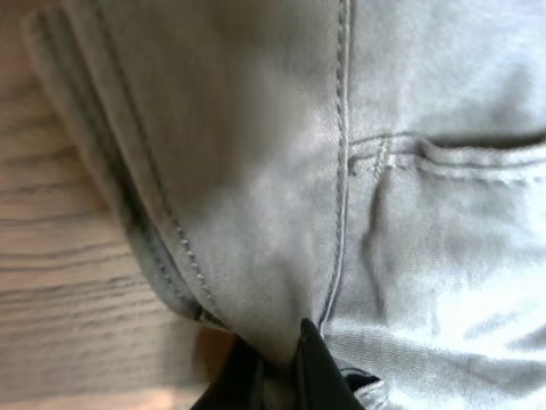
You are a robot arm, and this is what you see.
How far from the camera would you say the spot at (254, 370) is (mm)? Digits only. 70
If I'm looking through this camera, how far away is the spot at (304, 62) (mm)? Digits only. 91
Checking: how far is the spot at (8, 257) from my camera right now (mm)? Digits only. 97
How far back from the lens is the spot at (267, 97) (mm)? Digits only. 93
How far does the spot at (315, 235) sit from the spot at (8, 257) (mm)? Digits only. 83
